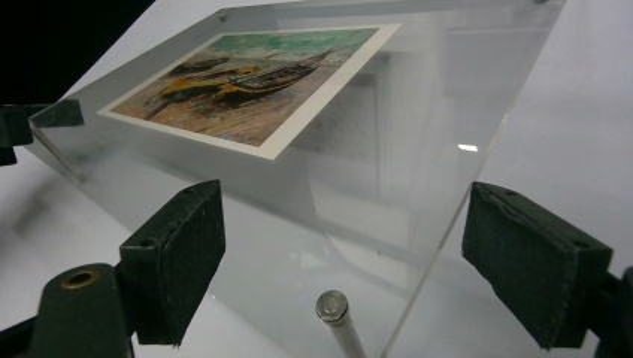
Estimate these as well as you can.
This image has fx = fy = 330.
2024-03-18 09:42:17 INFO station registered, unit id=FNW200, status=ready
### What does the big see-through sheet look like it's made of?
It looks like clear acrylic or a similar transparent plastic.

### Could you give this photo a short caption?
Boat picture on a clear panel

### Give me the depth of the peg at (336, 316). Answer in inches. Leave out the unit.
2.9

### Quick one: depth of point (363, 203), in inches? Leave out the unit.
6.5

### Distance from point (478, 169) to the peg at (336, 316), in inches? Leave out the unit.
4.3

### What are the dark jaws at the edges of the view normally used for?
They are normally used for gripping and holding objects.

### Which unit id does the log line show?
FNW200

